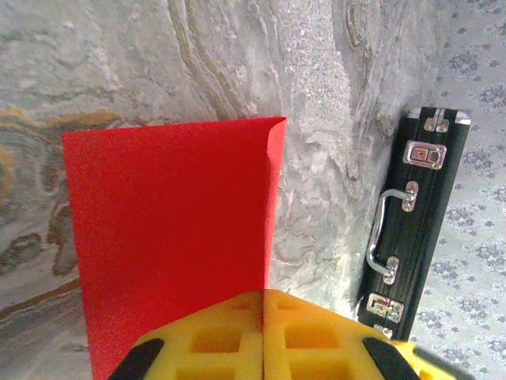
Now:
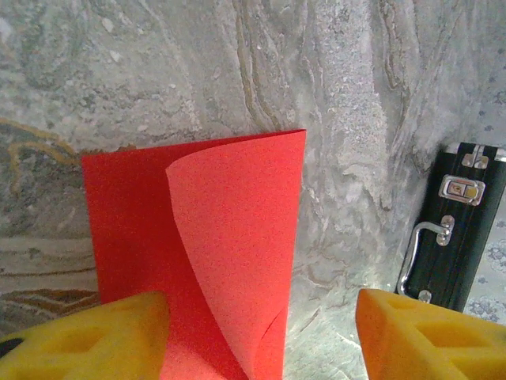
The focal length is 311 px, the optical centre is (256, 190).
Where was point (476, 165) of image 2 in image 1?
[437, 129]
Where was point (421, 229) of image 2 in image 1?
[387, 197]
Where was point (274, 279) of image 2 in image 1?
hidden
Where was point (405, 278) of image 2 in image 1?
[374, 246]
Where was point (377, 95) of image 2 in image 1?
[339, 53]
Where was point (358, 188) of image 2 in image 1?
[323, 157]
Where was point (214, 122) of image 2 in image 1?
[140, 78]
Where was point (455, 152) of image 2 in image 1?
[417, 117]
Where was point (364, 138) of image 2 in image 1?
[326, 102]
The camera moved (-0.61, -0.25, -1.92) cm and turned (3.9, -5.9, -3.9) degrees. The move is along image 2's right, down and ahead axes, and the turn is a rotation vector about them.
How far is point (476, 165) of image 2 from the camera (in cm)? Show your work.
In image 1: (437, 129)
Lens distortion: small
With the camera's turn undone = (437, 129) rotated by (-3.9, 5.9, 3.9) degrees = (484, 162)
Shift in x = 484 - 476 = 8 px, too small to triangulate
Depth ~ 33.5 cm
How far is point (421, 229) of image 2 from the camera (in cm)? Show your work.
In image 1: (387, 197)
Lens distortion: small
With the camera's turn undone = (387, 197) rotated by (-3.9, 5.9, 3.9) degrees = (426, 230)
Shift in x = 426 - 421 = 5 px, too small to triangulate
Depth ~ 37.2 cm
